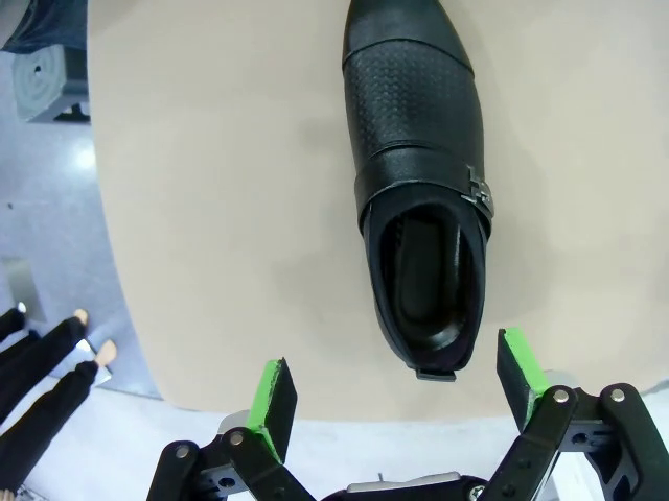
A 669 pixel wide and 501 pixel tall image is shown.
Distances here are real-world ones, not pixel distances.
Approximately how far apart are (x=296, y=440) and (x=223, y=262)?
1.55 metres

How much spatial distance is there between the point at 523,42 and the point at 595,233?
167mm

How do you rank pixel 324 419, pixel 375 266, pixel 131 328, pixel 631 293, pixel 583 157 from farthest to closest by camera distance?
pixel 131 328
pixel 324 419
pixel 631 293
pixel 583 157
pixel 375 266

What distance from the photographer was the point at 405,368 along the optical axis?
33.5cm

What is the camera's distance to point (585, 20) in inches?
8.35

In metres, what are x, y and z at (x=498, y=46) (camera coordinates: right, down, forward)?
(0.118, -0.156, 0.233)

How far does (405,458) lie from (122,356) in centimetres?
144.0

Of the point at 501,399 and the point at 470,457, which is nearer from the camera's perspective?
the point at 501,399

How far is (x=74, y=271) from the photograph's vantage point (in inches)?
58.33

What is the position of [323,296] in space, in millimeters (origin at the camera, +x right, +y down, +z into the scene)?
(-13, 33, 317)

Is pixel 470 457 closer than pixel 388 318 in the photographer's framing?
No

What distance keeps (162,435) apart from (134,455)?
0.42m

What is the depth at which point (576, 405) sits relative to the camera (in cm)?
8.5

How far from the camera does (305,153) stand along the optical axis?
0.912 ft

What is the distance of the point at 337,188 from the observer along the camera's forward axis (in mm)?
285

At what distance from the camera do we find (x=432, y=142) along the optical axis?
0.20 metres

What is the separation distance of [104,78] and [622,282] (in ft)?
1.67

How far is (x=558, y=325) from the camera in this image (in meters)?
0.30

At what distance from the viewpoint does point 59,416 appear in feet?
3.86

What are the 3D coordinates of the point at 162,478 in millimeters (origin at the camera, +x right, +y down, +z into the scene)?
(-46, 58, 80)

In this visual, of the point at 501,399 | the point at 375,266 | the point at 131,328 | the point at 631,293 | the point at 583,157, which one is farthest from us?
the point at 131,328

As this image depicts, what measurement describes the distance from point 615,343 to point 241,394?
387 mm
